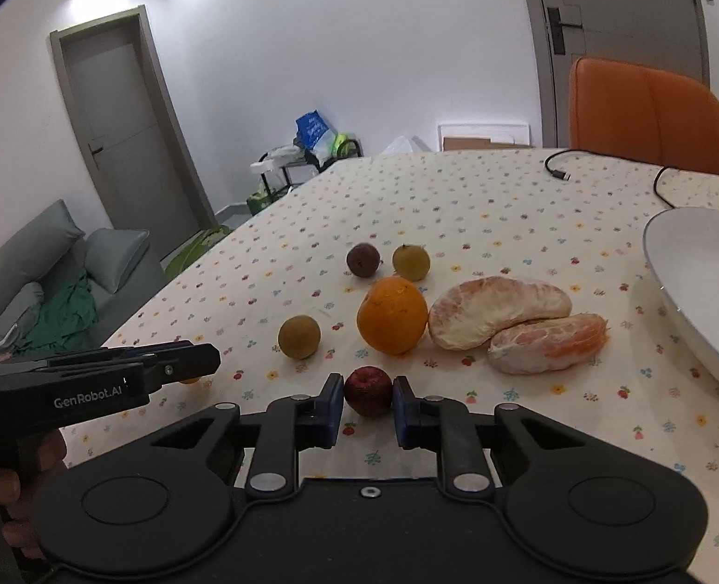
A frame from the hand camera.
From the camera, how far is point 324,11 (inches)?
approximately 55.2 inches

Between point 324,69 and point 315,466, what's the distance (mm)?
approximately 2013 millimetres

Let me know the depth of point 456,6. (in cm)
approximately 114.8 centimetres

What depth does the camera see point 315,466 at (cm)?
approximately 15.0 centimetres

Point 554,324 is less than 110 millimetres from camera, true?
no

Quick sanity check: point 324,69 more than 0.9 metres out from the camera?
yes

